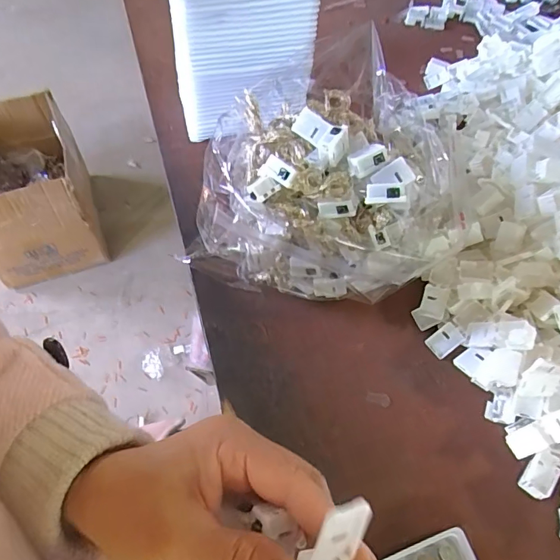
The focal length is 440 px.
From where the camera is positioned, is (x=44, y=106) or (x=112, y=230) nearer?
(x=44, y=106)

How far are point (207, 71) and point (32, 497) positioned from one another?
381 millimetres

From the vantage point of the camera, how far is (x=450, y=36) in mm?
639

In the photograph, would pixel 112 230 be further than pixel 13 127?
Yes

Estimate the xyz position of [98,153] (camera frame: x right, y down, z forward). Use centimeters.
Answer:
(-64.1, -44.8, 156.9)

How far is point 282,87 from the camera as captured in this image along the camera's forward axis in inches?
18.06

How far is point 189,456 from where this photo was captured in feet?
0.668

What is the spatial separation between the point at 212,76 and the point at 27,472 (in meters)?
0.373

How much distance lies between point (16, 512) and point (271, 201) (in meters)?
0.232

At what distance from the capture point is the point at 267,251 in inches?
15.50

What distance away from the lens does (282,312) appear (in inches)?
15.37

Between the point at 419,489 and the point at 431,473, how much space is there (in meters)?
0.015

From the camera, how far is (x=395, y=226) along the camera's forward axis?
1.134 feet

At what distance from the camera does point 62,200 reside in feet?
3.435

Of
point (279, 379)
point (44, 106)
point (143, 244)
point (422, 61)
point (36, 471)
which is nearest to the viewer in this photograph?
point (36, 471)

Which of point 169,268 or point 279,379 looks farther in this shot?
point 169,268

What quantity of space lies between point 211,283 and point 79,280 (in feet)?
3.246

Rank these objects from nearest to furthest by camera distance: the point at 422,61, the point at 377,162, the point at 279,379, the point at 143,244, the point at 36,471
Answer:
1. the point at 36,471
2. the point at 377,162
3. the point at 279,379
4. the point at 422,61
5. the point at 143,244

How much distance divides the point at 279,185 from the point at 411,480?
23.4cm

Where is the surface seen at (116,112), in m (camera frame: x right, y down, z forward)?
(-0.581, -0.596, 1.583)

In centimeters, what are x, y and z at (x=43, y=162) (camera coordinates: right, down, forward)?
(-67.4, -33.5, 126.7)

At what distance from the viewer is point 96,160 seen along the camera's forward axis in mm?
1568

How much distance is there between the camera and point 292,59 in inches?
17.25
